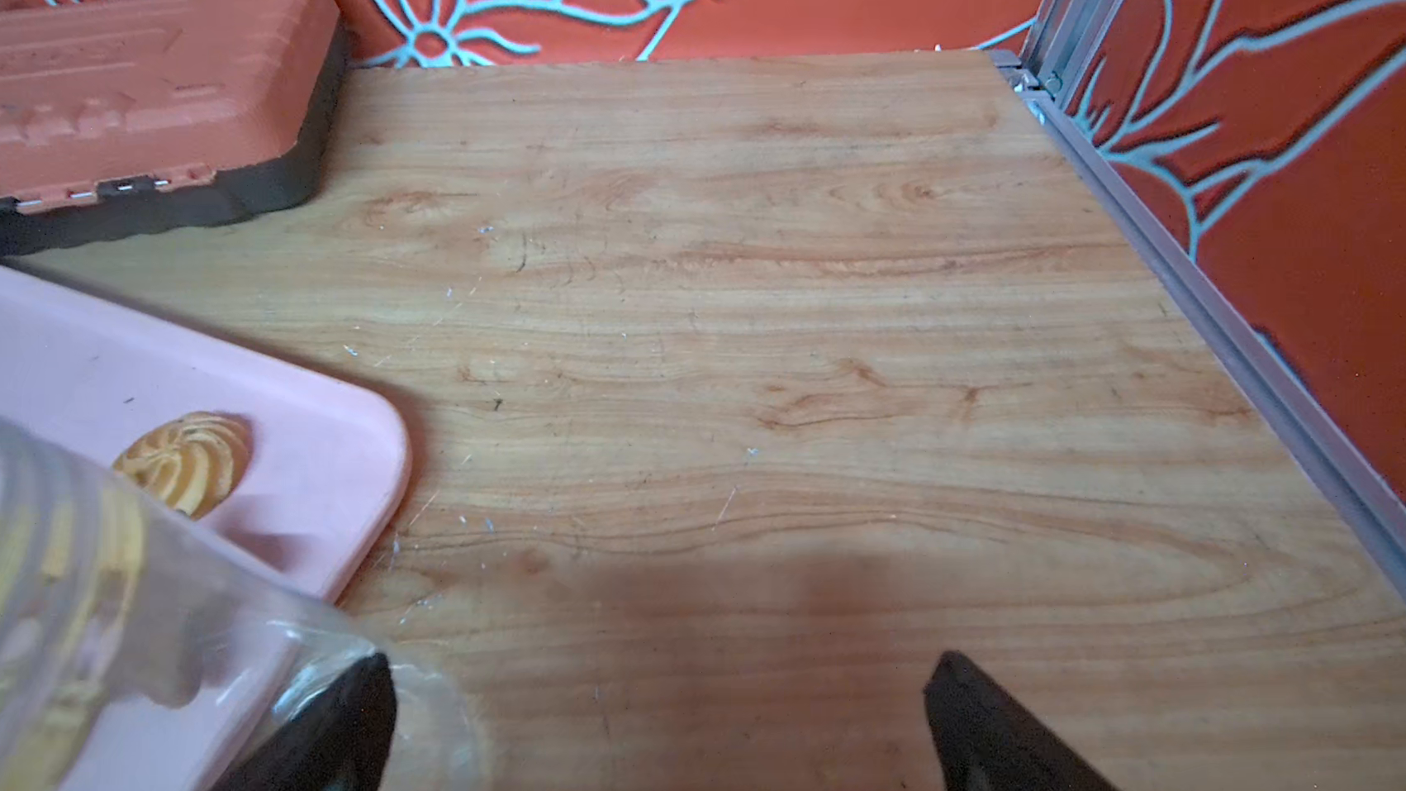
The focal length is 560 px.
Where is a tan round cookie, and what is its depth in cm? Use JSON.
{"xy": [185, 462], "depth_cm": 18.4}
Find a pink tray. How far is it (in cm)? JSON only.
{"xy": [75, 349], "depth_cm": 23.4}
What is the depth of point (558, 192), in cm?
29.6
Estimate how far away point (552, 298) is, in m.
0.25
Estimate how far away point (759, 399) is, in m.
0.21
